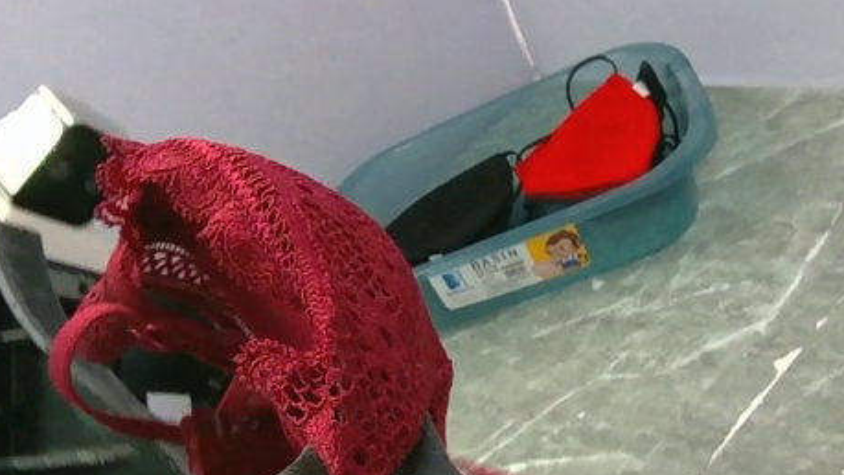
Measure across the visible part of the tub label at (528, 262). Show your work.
Physical span ≈ 12.4 cm
Edges: (438, 294), (584, 243)
Apparent span = sqrt((584 - 438)^2 + (294 - 243)^2) = 155 px
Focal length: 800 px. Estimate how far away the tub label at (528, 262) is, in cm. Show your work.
Depth = focal length * physical span / apparent span = 800 * 12.4 / 155 = 64.0 cm
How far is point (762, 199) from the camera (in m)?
0.629
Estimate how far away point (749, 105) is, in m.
0.727
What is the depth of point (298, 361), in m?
0.106
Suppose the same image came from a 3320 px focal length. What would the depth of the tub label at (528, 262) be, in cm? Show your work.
Depth = focal length * physical span / apparent span = 3320 * 12.4 / 155 = 265.6 cm
